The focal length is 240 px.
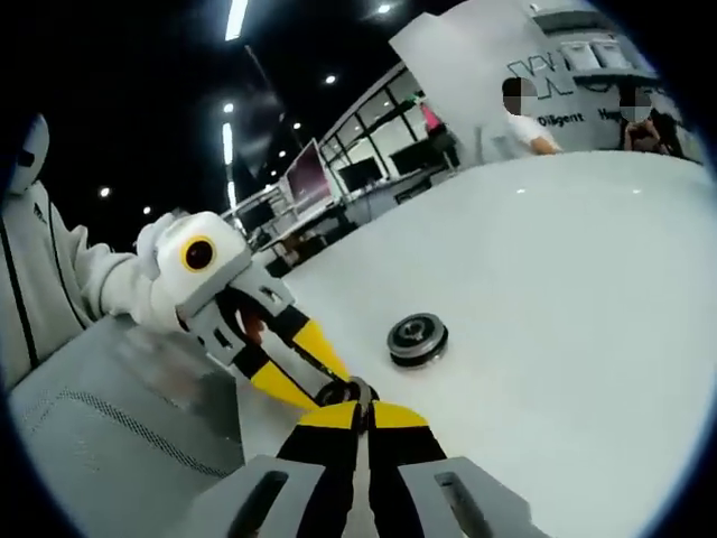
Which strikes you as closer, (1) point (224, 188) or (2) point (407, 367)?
(2) point (407, 367)

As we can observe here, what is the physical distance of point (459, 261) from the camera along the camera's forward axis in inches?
10.09

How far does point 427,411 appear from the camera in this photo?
12.0 cm

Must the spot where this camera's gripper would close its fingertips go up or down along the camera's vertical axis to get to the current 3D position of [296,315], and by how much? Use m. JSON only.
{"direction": "up", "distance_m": 0.040}

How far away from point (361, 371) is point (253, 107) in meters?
0.864

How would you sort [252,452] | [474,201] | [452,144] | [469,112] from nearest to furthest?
1. [252,452]
2. [474,201]
3. [469,112]
4. [452,144]

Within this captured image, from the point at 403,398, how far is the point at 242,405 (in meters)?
0.168

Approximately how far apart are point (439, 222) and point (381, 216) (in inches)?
14.75

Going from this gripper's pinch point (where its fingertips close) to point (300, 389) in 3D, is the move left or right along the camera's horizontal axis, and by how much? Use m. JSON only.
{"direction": "left", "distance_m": 0.043}

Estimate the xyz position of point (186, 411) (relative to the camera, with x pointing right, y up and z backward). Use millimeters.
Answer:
(-232, -168, -215)

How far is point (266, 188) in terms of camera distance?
4380mm

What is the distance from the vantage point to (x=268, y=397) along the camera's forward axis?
0.637 feet

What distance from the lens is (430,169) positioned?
200.4 cm

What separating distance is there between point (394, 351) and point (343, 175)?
260.5 cm

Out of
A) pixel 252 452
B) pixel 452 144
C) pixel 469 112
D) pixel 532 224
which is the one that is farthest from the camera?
pixel 452 144

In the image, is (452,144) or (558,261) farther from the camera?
(452,144)

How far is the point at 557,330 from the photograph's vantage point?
0.371 ft

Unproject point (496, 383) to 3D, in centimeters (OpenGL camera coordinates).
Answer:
(7.7, -5.7, -11.1)

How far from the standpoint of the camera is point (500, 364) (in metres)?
0.121

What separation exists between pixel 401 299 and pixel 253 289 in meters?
0.146

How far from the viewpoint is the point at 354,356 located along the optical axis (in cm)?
19.7

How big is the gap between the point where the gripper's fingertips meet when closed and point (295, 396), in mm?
47

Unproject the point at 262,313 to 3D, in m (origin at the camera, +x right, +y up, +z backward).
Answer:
(-0.073, -0.021, -0.162)

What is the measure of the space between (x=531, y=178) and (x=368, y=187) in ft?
7.410

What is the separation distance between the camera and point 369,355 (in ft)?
0.625

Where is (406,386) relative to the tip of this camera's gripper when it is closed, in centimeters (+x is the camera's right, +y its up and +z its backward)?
(2.6, -0.5, -2.0)

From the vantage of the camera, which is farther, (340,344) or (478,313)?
(340,344)
